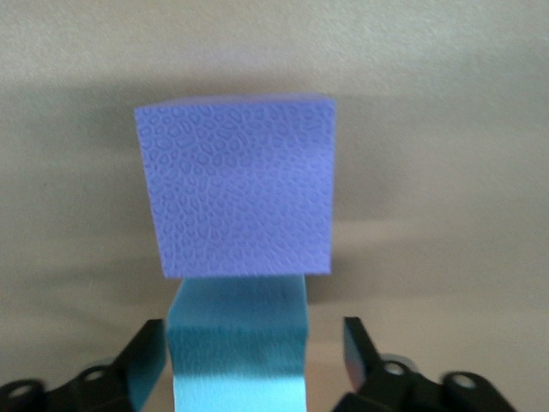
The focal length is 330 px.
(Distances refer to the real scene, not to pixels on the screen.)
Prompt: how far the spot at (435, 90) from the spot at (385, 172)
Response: About 0.044 m

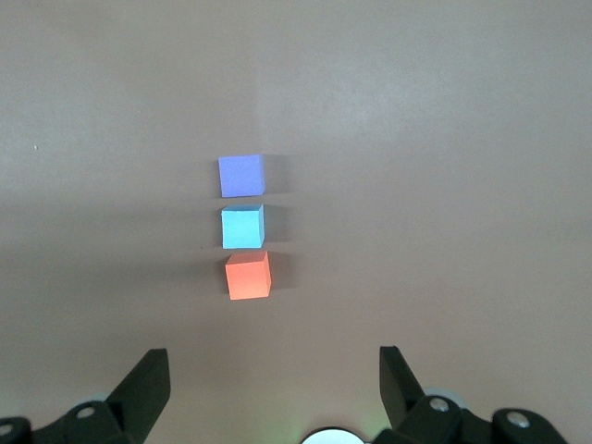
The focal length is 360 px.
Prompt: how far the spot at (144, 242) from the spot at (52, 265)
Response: About 0.175 m

